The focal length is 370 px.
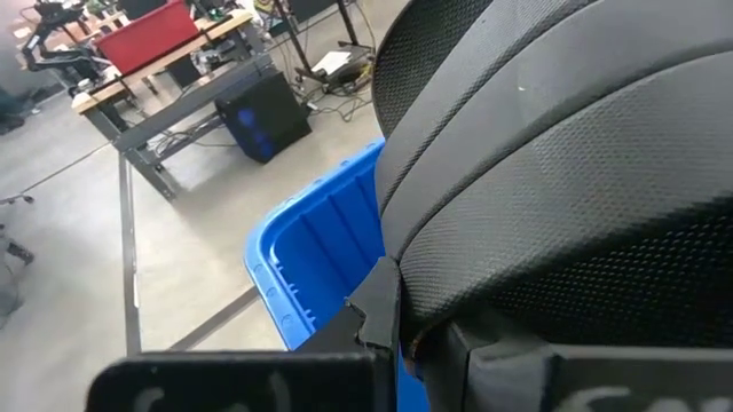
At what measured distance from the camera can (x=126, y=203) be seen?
2.905 metres

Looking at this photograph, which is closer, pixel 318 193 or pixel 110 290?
pixel 318 193

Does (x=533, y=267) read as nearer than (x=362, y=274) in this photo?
Yes

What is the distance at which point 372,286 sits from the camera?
0.084 metres

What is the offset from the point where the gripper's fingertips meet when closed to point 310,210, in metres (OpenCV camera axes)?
(-0.065, -0.019, 0.239)

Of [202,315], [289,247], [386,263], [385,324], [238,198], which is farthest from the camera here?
[238,198]

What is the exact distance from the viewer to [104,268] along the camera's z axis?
2345 millimetres

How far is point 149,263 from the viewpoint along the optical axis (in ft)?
7.330

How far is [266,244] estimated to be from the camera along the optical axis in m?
0.324

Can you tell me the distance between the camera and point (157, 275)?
2137mm

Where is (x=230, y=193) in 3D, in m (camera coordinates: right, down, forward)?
(-0.956, -0.108, 2.548)

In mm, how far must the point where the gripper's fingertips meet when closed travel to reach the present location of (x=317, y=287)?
243

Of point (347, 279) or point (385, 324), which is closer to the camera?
point (385, 324)

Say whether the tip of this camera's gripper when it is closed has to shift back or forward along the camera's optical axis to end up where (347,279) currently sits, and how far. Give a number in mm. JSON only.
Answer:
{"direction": "forward", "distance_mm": 277}

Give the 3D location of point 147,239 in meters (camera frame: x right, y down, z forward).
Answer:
(-1.479, 0.200, 2.446)

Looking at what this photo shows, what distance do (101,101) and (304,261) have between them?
2.424 metres

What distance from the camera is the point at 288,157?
2.692 m

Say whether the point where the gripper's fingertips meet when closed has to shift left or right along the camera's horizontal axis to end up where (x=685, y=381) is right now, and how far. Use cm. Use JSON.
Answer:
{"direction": "right", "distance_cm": 2.0}

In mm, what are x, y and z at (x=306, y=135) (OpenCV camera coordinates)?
(-485, -567, 2841)

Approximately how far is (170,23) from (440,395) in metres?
2.616

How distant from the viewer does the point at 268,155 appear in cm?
270.1

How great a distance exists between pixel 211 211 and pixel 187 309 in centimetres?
78.9

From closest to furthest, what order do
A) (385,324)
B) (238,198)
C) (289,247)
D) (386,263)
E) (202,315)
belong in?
(385,324) → (386,263) → (289,247) → (202,315) → (238,198)

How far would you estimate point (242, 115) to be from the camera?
97.67 inches

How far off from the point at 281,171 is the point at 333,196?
2306 millimetres

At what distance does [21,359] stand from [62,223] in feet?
4.562

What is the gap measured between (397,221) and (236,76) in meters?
2.834
